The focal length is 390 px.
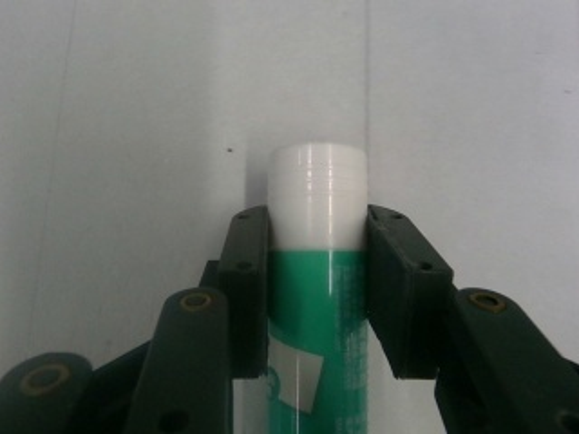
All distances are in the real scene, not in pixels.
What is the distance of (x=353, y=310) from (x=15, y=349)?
0.09 m

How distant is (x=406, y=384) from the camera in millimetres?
117

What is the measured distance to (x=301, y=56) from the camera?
0.411ft

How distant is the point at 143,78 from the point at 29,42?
0.108ft

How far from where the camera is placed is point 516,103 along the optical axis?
136 mm

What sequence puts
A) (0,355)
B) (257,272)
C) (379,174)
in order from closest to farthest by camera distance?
(257,272) < (0,355) < (379,174)

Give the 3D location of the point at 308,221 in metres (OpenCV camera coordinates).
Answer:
(0.004, 0.001, 0.080)

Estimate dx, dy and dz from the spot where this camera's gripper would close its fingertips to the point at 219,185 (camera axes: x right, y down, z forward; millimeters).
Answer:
(-27, -16, 2)

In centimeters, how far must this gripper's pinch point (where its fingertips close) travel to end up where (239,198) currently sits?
2.4

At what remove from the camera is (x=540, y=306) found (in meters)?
0.13

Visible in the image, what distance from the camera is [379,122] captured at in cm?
12.6

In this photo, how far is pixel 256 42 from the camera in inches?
4.86

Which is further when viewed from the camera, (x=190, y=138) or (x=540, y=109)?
(x=540, y=109)

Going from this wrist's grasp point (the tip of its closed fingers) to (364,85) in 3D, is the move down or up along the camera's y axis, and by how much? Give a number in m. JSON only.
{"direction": "up", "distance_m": 0.049}

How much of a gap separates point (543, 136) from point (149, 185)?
0.431 ft

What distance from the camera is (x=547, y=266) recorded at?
0.424 ft

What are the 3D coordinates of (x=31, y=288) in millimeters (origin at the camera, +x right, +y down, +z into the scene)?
(-68, 19, 101)

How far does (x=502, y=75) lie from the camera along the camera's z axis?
0.14 m

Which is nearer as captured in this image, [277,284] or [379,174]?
[277,284]

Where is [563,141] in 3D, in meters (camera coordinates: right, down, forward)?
(0.095, -0.026, 0.138)

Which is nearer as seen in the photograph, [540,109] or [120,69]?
[120,69]

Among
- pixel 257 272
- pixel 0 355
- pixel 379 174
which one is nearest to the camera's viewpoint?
pixel 257 272

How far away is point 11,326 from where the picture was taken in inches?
3.90

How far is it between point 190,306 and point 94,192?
0.06 m

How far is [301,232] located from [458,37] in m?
0.10

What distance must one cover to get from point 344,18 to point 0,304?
131mm

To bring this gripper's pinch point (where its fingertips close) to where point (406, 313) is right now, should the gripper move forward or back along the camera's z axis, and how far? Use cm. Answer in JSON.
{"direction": "back", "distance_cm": 4.4}
